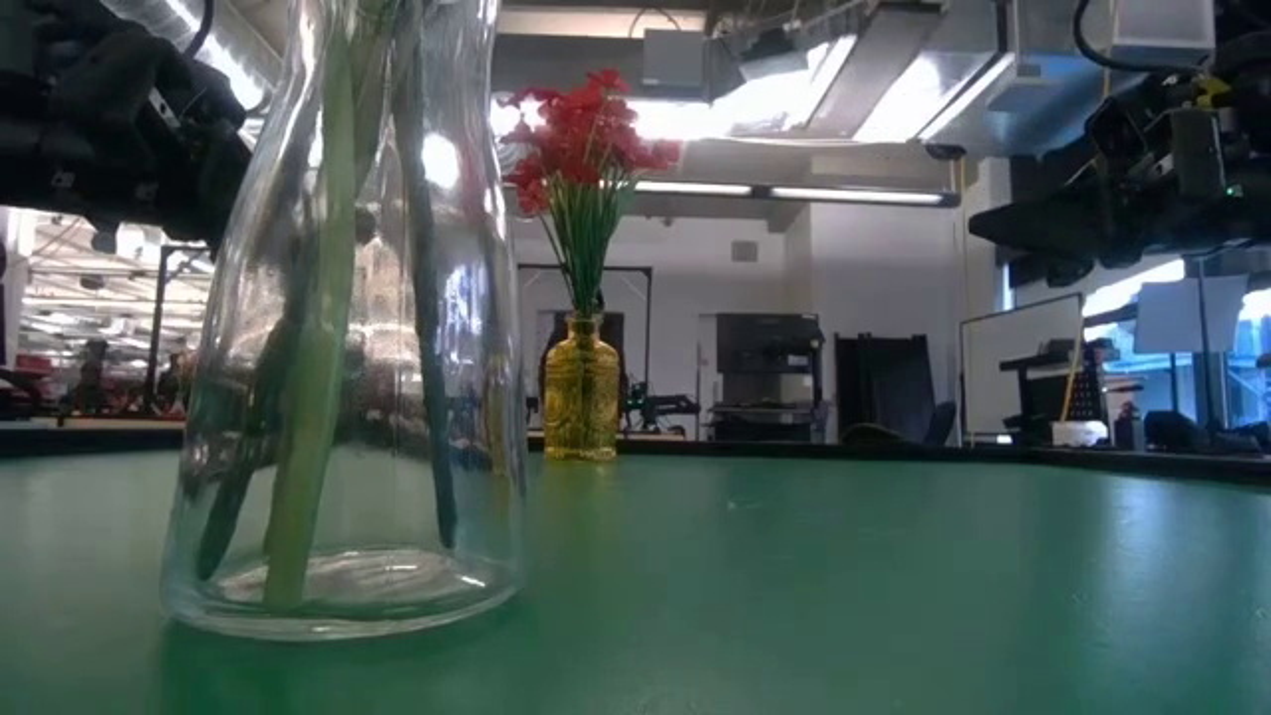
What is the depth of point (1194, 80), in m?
0.386
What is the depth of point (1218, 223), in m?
0.393
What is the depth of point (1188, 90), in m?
0.386
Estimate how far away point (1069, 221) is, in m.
0.417
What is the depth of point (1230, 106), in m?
0.414
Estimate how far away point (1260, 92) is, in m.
0.398
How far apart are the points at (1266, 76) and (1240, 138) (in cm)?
4.3
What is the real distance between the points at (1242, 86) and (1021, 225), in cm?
15.3
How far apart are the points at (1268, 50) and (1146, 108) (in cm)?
7.5
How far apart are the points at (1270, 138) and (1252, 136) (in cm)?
1.0
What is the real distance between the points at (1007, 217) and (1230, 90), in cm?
15.5
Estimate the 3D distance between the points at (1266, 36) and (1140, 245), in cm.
14.1
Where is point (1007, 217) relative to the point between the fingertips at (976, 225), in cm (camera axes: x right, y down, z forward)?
1.4, -0.3, -1.3
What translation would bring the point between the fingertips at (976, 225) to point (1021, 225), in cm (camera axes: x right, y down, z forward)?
2.1, 0.4, -1.7
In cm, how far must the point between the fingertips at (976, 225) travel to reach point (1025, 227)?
3.0
